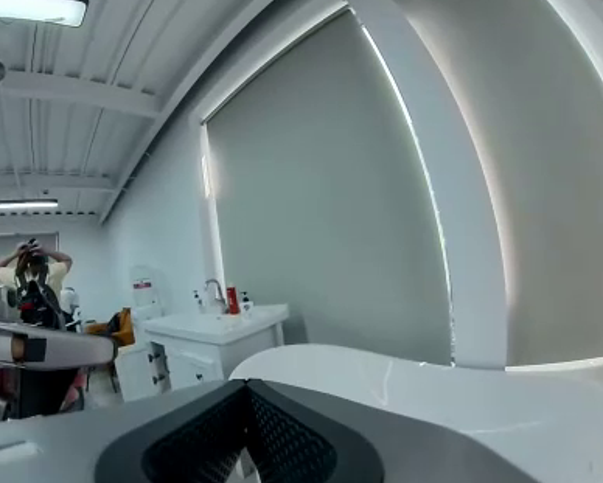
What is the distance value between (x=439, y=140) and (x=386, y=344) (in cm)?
97.0

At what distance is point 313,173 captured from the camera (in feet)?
4.596

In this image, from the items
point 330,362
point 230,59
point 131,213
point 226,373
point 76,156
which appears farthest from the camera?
point 131,213

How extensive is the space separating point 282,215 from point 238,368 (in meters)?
1.001

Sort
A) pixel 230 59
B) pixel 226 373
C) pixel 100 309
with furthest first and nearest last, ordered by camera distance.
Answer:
pixel 100 309 → pixel 230 59 → pixel 226 373

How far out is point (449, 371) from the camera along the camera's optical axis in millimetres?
792

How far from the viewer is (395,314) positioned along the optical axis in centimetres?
113.0

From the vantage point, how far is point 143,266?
2.160m

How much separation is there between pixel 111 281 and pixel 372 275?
4.794 m

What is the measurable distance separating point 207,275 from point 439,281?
1549mm

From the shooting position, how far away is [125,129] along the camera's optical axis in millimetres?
2068

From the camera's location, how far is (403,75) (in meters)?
0.993

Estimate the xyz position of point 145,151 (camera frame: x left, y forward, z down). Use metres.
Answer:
(1.877, 2.431, -1.184)

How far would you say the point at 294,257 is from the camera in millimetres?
1460

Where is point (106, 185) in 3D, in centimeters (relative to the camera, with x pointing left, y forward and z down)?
(289.3, 276.9, -94.5)

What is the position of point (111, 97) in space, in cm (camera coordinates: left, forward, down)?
(155.2, 145.5, -132.5)

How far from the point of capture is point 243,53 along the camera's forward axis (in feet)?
4.834

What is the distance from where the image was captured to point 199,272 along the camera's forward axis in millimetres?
1793

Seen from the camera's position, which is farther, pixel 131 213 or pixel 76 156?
pixel 131 213

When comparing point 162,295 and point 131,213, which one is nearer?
point 162,295

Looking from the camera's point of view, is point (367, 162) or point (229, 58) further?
point (229, 58)

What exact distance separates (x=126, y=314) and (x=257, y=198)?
9.054 feet

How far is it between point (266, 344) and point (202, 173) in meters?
1.525
